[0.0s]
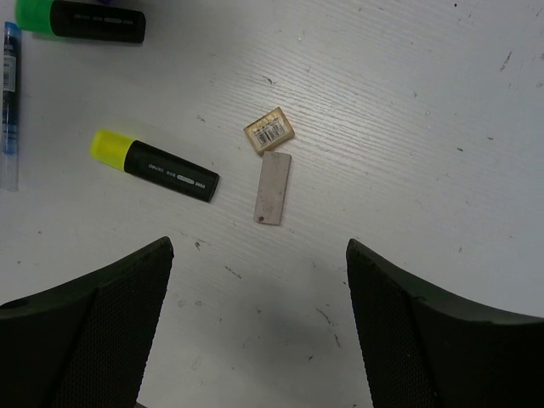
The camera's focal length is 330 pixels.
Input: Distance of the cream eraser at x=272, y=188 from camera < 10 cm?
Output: nope
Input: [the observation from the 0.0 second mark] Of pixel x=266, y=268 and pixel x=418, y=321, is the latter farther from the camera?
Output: nope
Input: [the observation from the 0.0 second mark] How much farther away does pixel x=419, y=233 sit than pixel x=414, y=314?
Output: roughly 17.0 cm
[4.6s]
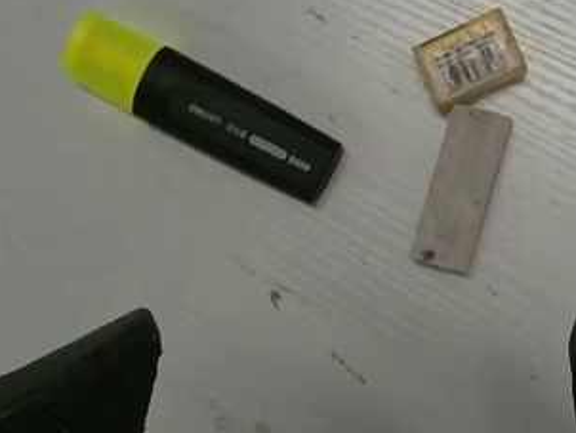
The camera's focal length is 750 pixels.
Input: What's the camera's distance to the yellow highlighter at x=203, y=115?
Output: roughly 26.7 cm
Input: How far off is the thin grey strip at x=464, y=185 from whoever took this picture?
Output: roughly 24.5 cm
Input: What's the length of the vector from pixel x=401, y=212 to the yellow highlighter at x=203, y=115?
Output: roughly 7.7 cm
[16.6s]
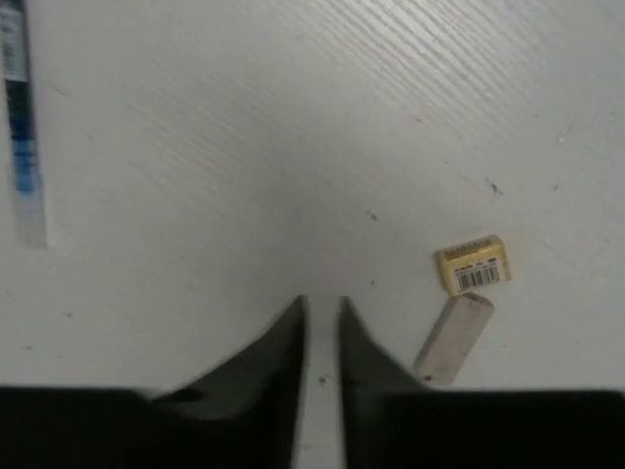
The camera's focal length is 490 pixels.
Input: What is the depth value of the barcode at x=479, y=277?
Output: roughly 23.9 cm
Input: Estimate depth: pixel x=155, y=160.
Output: roughly 24.7 cm
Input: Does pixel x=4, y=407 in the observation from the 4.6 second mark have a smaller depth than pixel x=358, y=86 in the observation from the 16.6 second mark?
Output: yep
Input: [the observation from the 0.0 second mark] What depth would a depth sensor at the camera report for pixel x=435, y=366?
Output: roughly 6.8 cm
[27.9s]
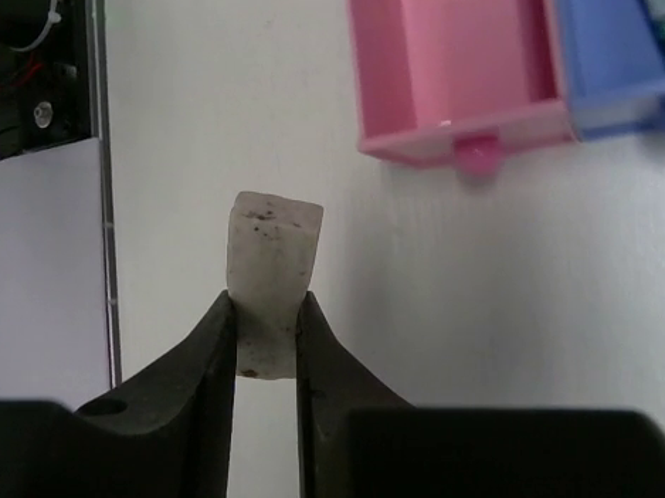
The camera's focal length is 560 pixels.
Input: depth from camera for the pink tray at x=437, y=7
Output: roughly 27.4 cm
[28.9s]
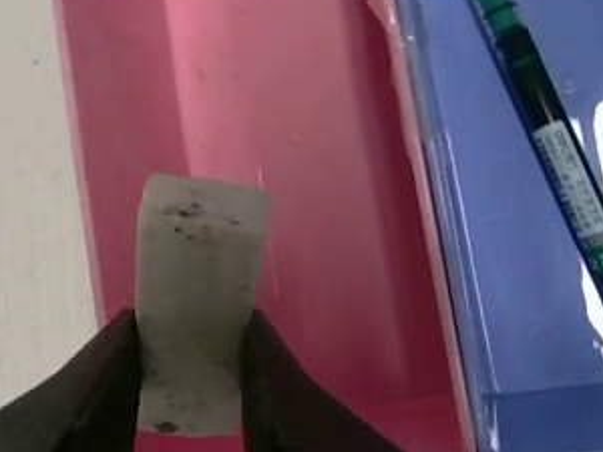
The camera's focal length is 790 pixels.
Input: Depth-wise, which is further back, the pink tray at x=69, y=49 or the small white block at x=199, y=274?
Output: the pink tray
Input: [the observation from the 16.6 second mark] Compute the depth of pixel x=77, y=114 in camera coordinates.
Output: roughly 24.3 cm
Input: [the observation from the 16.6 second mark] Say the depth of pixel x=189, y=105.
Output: roughly 23.7 cm
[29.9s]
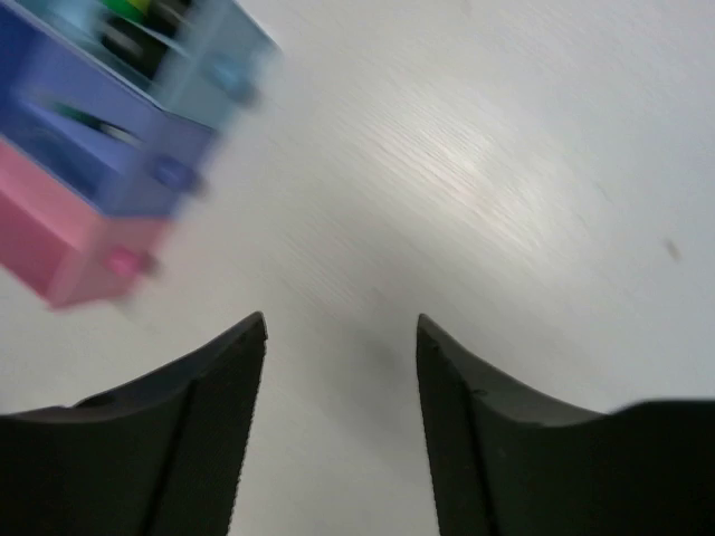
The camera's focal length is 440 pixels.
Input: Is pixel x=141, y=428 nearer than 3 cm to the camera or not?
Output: nope
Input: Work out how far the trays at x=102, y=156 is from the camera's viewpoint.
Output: roughly 34.2 cm
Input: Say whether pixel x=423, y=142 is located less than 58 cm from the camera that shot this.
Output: yep
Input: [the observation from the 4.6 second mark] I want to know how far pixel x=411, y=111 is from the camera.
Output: roughly 26.0 cm
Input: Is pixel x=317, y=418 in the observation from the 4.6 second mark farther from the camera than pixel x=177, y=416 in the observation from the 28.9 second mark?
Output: yep
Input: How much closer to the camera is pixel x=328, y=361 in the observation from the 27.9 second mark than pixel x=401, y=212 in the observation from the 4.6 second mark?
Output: 16.4 cm
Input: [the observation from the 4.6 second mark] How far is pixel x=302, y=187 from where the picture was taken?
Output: roughly 26.2 cm
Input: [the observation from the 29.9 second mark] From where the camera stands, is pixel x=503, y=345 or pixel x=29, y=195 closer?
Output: pixel x=503, y=345
